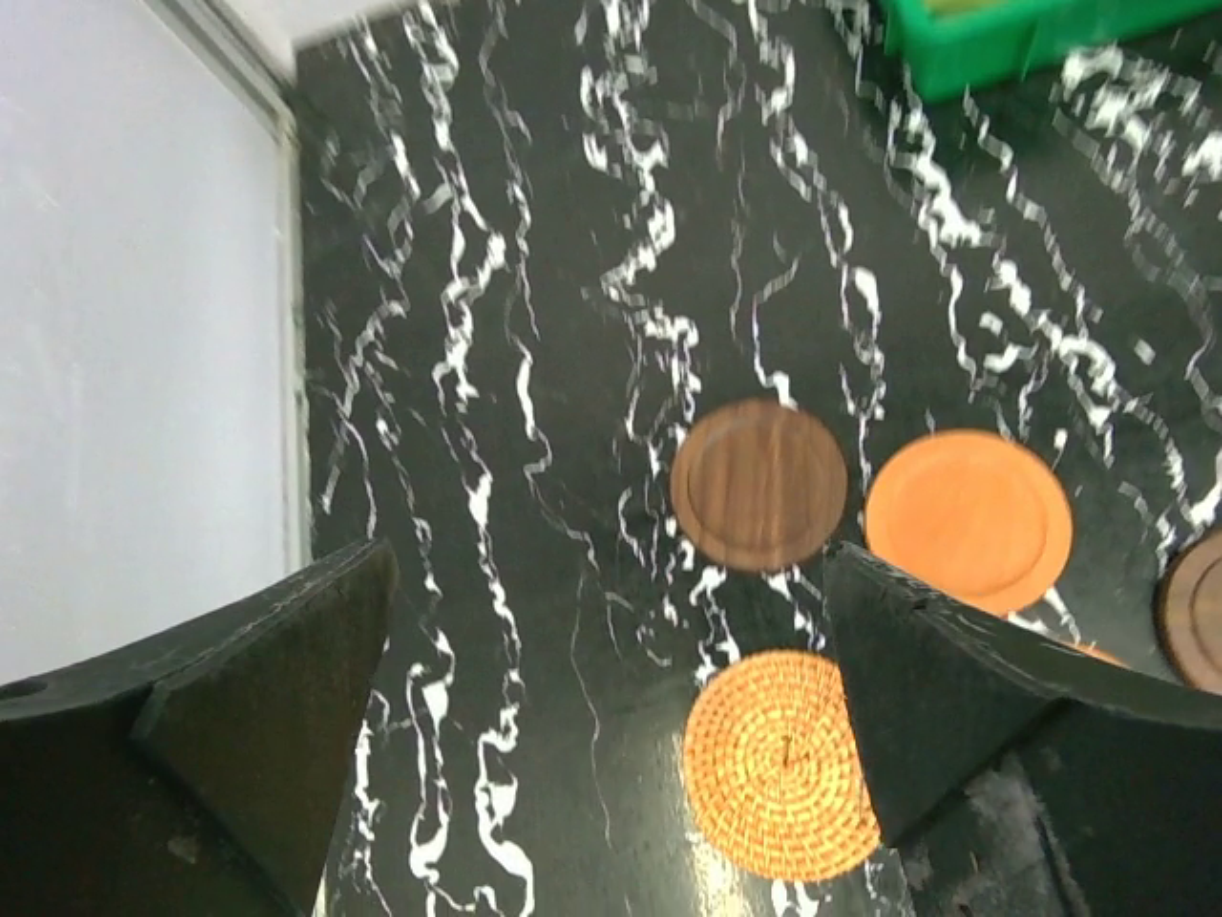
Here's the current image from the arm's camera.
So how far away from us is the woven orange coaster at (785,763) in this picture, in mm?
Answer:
Somewhere near 340 mm.
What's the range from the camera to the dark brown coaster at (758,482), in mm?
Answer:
The camera is 379 mm from the dark brown coaster at (758,482).
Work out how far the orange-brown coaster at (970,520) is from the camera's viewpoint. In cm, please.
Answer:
35.0 cm from the camera.
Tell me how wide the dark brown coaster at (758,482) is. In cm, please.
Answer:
Approximately 8.8 cm.
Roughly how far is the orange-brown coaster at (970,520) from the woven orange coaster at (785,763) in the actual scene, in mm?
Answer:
Close to 143 mm.
